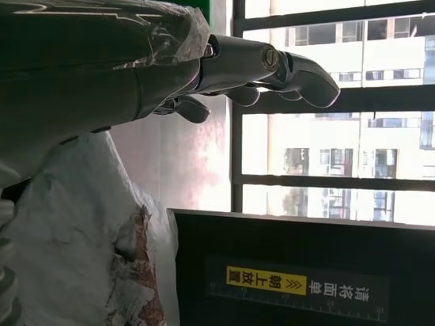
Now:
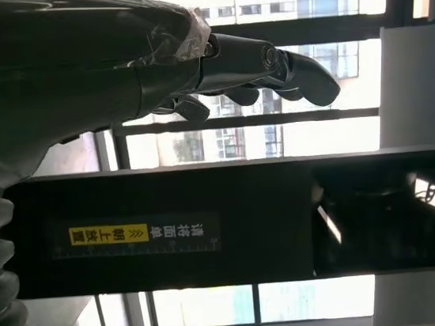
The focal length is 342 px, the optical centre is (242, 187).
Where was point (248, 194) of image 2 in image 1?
[430, 263]
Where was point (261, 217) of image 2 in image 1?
out of view
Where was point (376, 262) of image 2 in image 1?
out of view
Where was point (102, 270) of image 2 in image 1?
[250, 316]
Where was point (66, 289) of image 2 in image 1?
out of view
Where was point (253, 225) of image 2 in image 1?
[431, 301]
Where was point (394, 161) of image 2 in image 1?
out of view
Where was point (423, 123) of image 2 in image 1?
out of view
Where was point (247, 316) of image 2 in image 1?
out of view
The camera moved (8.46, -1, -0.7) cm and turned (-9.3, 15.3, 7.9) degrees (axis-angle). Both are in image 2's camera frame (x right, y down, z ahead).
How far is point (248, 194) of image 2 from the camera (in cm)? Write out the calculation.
In image 1: (430, 263)
Lens distortion: small
With the camera's turn undone = (430, 263) rotated by (9.3, -15.3, -7.9) degrees = (326, 184)
Disparity in x = 326 - 248 = 78 px
Pixels from centre = 326 - 242 = 84 px
Depth = (focal length × move right - pixels from centre × move ahead) / disparity = (342 × 8.46 - 84 × (-0.7)) / 78 = (2893.32 - (-58.8)) / 78 = 2952.12 / 78 = 37.8 cm
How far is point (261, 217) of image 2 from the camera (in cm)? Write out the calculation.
In image 1: out of view, so can't triangulate
Estimated depth ≈ 37.5 cm
